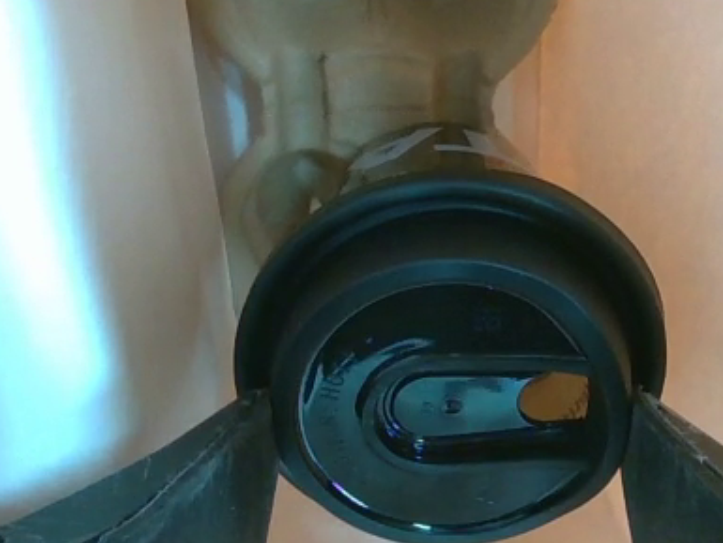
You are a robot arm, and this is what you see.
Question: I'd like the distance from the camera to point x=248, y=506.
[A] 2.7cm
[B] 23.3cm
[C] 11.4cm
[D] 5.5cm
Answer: [C]

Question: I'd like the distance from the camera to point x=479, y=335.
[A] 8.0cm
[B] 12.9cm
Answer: [B]

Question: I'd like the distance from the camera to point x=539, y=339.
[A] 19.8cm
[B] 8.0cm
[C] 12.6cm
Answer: [C]

